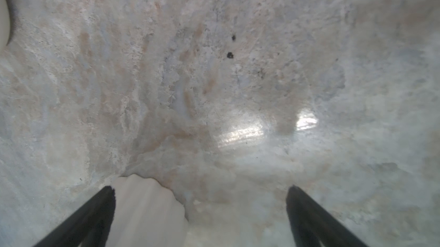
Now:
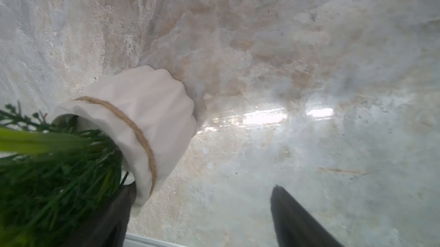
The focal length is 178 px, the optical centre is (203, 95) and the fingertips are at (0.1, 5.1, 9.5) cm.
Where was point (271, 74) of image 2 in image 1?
[254, 189]
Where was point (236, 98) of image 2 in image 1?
[224, 205]
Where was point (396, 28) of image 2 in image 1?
[357, 165]
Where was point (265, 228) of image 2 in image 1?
out of view
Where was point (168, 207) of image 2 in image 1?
out of view
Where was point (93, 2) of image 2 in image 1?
[75, 119]
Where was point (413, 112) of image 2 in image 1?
[380, 225]
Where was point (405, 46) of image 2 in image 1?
[366, 179]
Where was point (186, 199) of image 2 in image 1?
out of view
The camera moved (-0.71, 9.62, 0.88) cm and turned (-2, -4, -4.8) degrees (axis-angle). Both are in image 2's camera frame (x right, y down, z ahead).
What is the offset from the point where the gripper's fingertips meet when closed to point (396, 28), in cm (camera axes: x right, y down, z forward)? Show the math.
Match in image 1: (357, 165)
Lens distortion: small
With the camera's turn undone = (357, 165) rotated by (2, 4, 4.8) degrees = (371, 176)
Parallax in y = 176 - 28 = 148 px
Pixels from centre = 176 - 95 = 81 px
Depth = (focal length · move down - pixels from centre · move ahead) / parallax = (178 · 9.62 - 81 · 0.88) / 148 = (1712.36 - 71.28) / 148 = 1641.08 / 148 = 11.1 cm
Right of the camera ≈ 12.1 cm
Down from the camera ≈ -3.9 cm
Offset = (right, down, depth) - fingertips = (12.1, -3.9, 11.1) - (0.1, 5.1, 9.5) = (12.0, -9.0, 1.6) cm
Between the fingers? no
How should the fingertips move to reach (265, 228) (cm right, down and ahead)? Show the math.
Match in image 1: out of view, so can't triangulate
Estimated depth ≈ 21.8 cm
Right of the camera ≈ 7.6 cm
Down from the camera ≈ 15.3 cm
Offset = (right, down, depth) - fingertips = (7.6, 15.3, 21.8) - (0.1, 5.1, 9.5) = (7.5, 10.2, 12.3) cm
Between the fingers? no
